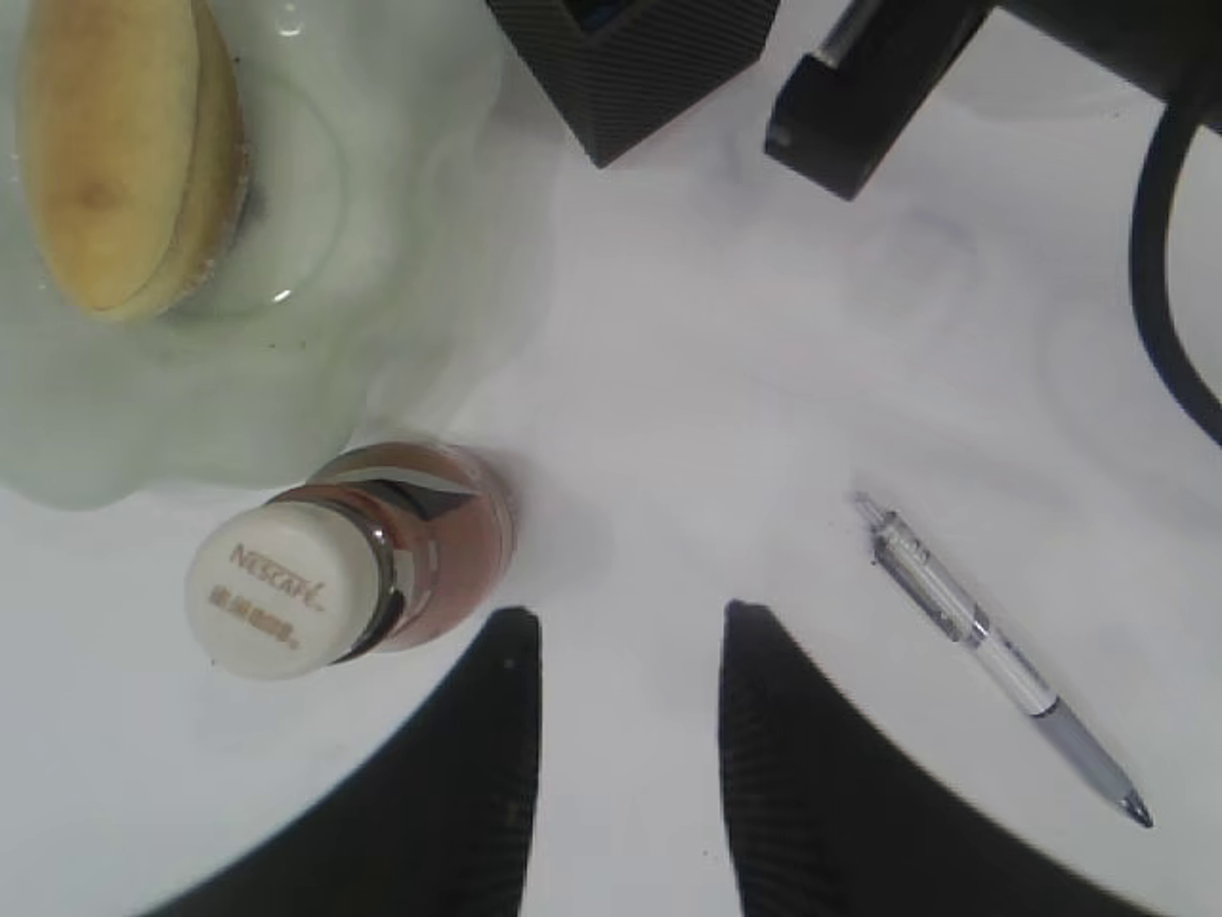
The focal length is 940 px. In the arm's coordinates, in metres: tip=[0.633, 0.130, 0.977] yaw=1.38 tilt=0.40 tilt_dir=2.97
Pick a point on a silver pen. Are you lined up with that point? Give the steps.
Silver pen: at (902, 554)
Going straight down, the gripper lands at: (623, 536)
Error right in the image ~ 0.097 m
Error up in the image ~ -0.005 m
Image right, in the arm's axes = (cos(yaw), sin(yaw)) = (cos(1.38), sin(1.38)) = (0.190, 0.982)
Image up, in the arm's axes = (-sin(yaw), cos(yaw)) = (-0.982, 0.190)
Move = error right * image right + error up * image up = 0.097 * (0.190, 0.982) + (-0.005) * (-0.982, 0.190) = (0.023, 0.094) m
New position = tip + move = (0.633, 0.130) + (0.023, 0.094) = (0.656, 0.224) m
Distance to move = sqrt(0.023**2 + 0.094**2) = 0.097 m
Lined up (within 0.02 m)? 0.097 >= 0.02, so no
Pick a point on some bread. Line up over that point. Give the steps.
Bread: at (128, 115)
Going straight down, the gripper lands at: (623, 536)
Error right in the image ~ -0.143 m
Error up in the image ~ 0.124 m
Image right, in the arm's axes = (cos(yaw), sin(yaw)) = (cos(1.38), sin(1.38)) = (0.190, 0.982)
Image up, in the arm's axes = (-sin(yaw), cos(yaw)) = (-0.982, 0.190)
Move = error right * image right + error up * image up = -0.143 * (0.190, 0.982) + 0.124 * (-0.982, 0.190) = (-0.149, -0.117) m
New position = tip + move = (0.633, 0.130) + (-0.149, -0.117) = (0.484, 0.013) m
Distance to move = sqrt((-0.149)**2 + (-0.117)**2) = 0.189 m
Already lined up (within 0.02 m)? 0.189 >= 0.02, so no
